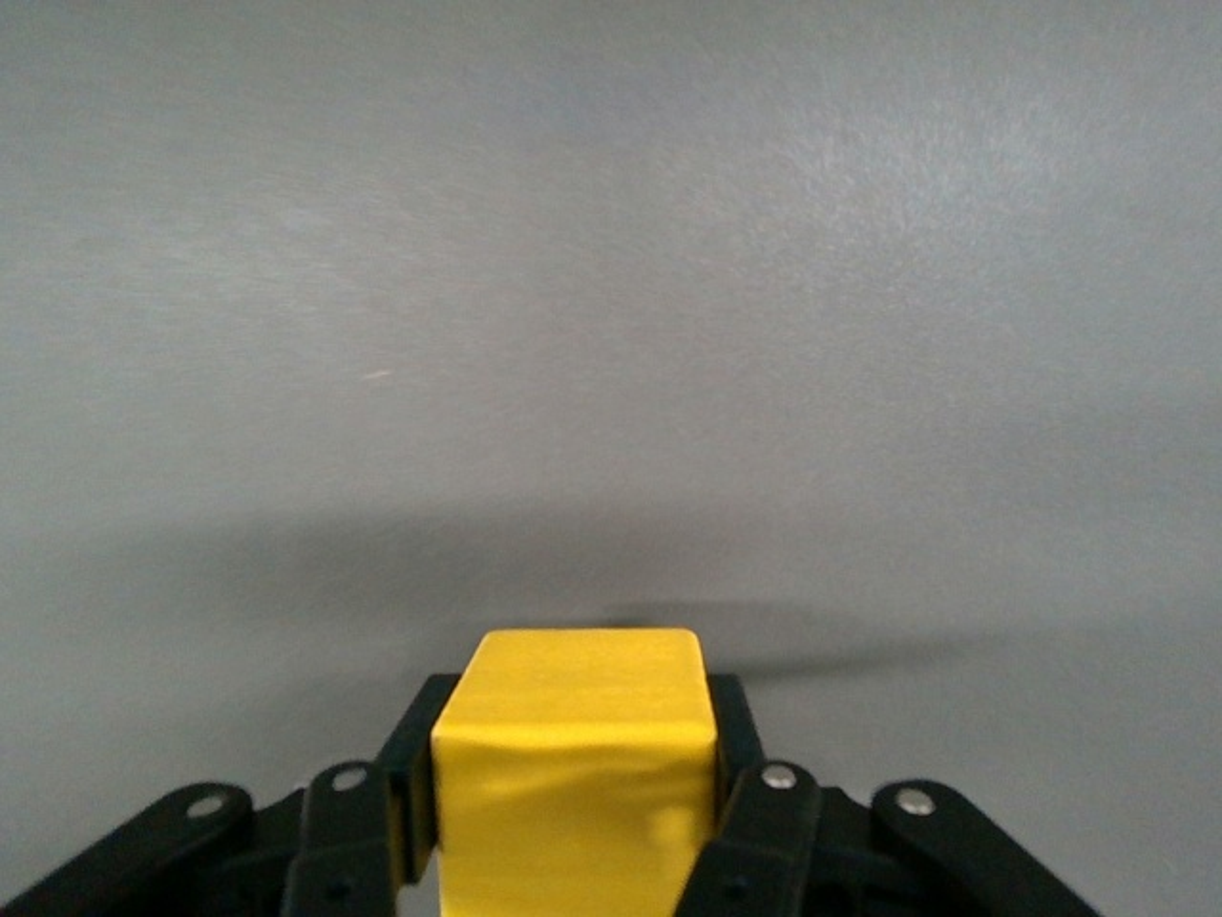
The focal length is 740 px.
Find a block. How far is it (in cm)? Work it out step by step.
Location: (575, 736)
Edge pixels: (436, 772), (715, 772)
Size in the image = 715 − 436 = 279 px
True size ≈ 4.7 cm
Depth = focal length × true size ÷ size in the image = 740 × 4.7 ÷ 279 = 12.5 cm
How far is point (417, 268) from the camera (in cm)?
20.1
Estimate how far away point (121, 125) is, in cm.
19.9
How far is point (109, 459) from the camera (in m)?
0.213
